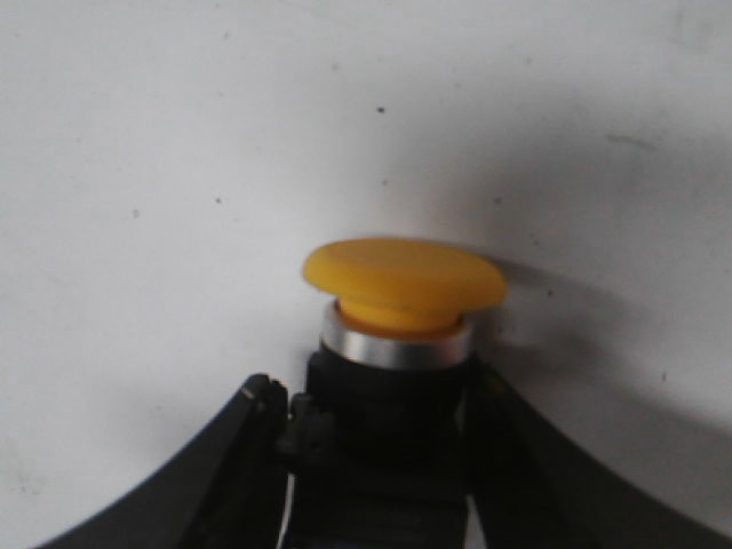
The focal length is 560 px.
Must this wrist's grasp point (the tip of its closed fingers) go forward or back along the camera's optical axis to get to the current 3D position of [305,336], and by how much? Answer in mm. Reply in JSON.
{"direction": "forward", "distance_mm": 18}

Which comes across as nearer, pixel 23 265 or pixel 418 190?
pixel 418 190

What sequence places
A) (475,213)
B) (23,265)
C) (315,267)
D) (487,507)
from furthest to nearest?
(23,265) > (475,213) > (315,267) > (487,507)

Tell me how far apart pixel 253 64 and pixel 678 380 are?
0.377 feet

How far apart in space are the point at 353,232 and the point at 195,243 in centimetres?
3.9

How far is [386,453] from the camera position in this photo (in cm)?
9.8

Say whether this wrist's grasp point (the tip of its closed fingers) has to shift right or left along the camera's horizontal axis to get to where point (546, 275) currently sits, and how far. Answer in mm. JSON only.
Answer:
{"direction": "right", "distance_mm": 37}

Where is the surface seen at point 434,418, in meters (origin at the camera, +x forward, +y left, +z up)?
(0.101, -0.013, -0.028)

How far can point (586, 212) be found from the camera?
11.9 centimetres

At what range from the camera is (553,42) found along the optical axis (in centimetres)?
11.5

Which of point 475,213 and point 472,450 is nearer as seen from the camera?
point 472,450

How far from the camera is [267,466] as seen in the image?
0.262 feet

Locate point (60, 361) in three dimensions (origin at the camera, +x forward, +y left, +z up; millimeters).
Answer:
(149, 79, -26)

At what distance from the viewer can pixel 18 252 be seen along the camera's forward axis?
146 millimetres

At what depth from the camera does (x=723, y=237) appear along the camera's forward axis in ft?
0.375

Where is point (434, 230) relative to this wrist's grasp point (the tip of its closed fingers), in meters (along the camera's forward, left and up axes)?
(0.009, -0.013, 0.039)

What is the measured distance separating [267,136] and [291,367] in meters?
0.055

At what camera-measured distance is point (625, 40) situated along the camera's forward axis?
112 millimetres

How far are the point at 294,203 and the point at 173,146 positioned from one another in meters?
0.032

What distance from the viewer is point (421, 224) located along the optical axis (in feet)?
0.412

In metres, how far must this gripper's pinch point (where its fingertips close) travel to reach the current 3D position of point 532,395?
0.037

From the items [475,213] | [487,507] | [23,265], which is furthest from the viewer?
[23,265]

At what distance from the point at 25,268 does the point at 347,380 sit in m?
0.099

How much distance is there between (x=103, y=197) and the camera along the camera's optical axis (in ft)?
0.456

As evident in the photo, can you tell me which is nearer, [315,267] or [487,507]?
[487,507]

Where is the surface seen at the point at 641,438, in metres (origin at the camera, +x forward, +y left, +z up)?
(0.124, -0.061, -0.039)

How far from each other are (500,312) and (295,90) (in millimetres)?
67
